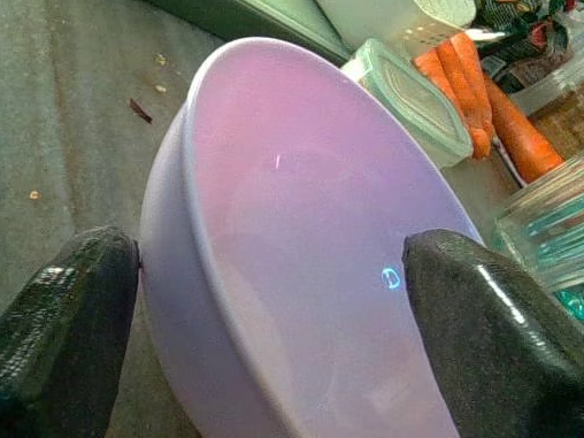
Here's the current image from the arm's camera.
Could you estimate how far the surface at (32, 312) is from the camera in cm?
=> It's roughly 6.4 cm from the lens.
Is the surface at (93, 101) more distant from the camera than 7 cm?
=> Yes.
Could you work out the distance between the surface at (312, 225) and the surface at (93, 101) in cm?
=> 8.5 cm
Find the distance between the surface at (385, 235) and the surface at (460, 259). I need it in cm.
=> They're about 10.3 cm apart.
